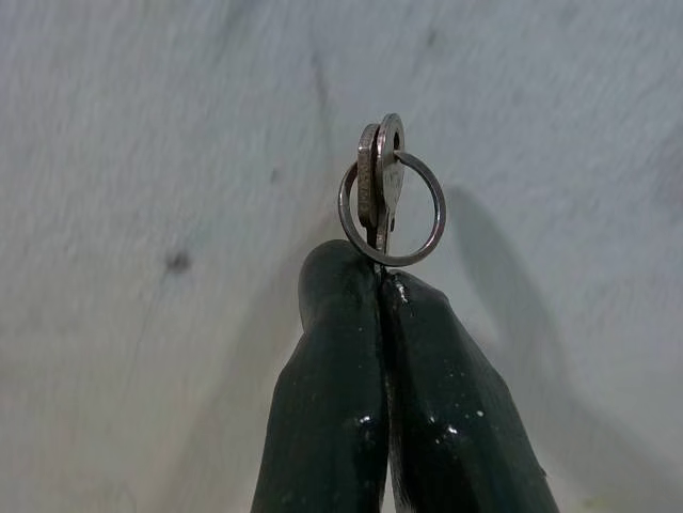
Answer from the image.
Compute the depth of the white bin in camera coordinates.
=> Not in frame.
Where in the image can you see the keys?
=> <381, 187>
